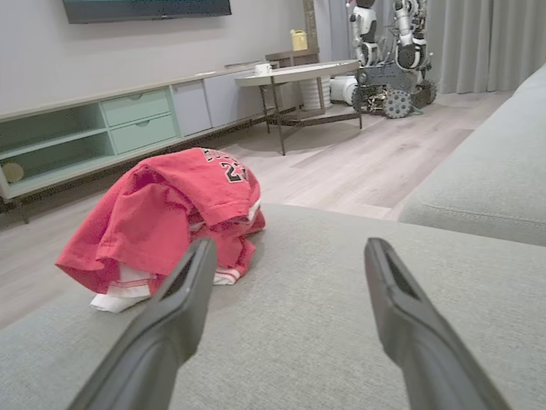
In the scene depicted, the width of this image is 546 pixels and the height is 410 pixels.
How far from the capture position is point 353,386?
251mm

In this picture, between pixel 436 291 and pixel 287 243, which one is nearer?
pixel 436 291

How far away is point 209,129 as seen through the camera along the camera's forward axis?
8.391ft

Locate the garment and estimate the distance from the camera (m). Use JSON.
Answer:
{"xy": [162, 218], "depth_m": 0.391}

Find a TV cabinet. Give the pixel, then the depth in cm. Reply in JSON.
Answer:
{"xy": [101, 130], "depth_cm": 203.8}

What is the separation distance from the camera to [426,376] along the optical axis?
0.224 feet

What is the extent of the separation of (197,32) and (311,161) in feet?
4.69

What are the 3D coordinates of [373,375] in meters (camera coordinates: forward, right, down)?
(0.256, 0.070, 0.118)

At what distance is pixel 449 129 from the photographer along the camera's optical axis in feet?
7.53

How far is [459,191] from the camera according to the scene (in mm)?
602

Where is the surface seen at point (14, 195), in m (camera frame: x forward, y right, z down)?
(1.758, -1.183, -0.041)

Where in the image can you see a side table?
[296,76]

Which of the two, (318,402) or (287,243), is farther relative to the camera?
(287,243)

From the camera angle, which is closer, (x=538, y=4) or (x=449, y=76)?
(x=538, y=4)

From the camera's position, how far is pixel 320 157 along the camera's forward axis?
7.012ft

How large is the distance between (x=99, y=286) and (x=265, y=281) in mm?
168

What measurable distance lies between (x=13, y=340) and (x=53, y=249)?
4.063 ft

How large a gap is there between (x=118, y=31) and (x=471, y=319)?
8.452ft

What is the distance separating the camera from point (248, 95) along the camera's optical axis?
2.76 meters

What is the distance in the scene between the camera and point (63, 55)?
2.12 m
